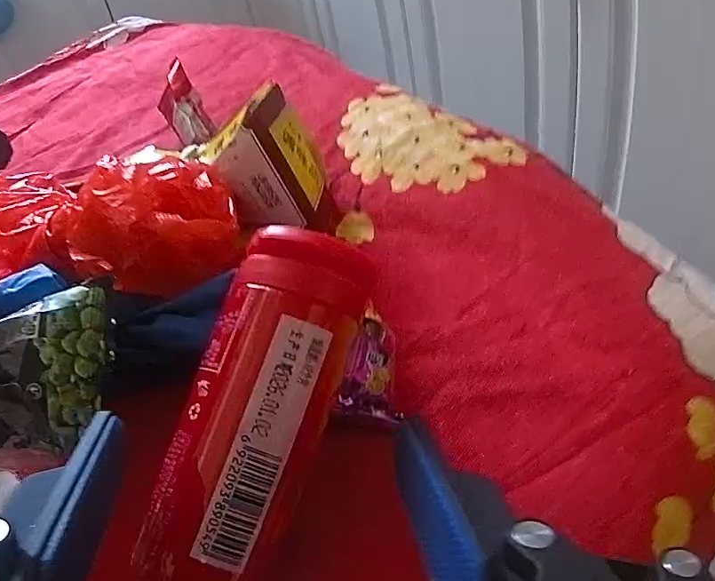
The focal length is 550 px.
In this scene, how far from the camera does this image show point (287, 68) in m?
0.310

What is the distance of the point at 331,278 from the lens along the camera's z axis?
0.406ft

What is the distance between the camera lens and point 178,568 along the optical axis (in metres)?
0.101

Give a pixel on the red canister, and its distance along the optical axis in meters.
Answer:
[254, 408], 0.112 meters

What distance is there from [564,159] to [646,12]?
0.281 metres

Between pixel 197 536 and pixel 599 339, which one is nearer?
pixel 197 536

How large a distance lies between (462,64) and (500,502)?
2.881ft

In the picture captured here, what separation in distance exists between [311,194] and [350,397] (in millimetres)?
92

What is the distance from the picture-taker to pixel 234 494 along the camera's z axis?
0.349 feet

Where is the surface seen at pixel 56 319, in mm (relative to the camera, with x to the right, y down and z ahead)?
(-79, 8, 128)

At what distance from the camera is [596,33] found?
1.869 ft

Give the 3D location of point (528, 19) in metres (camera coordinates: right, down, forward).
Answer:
(0.248, -0.365, 0.659)

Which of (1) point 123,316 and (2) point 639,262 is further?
(2) point 639,262

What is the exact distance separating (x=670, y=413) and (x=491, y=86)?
30.57 inches

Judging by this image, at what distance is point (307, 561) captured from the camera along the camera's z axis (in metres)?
0.121

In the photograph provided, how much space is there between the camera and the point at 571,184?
20.7 centimetres

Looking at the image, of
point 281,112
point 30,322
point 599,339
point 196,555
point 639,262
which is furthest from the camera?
point 281,112

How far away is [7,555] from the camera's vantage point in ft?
0.207
